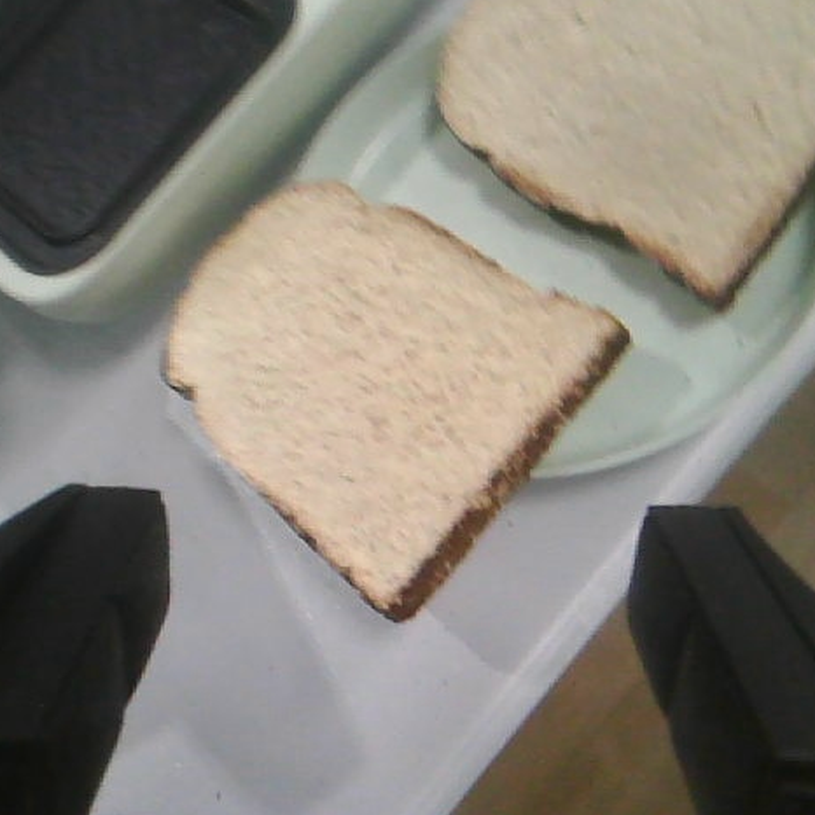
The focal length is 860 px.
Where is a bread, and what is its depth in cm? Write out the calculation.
Pixel: (382, 380)
Edge pixels: (263, 494), (464, 245)
Size in the image = √((464 - 263)² + (494 - 245)²) = 320 px
Real size ≈ 10.3 cm
Depth = focal length · real size / size in the image = 860 · 10.3 / 320 = 27.7 cm
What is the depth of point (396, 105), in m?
0.333
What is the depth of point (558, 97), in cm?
29.1
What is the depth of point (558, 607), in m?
0.263
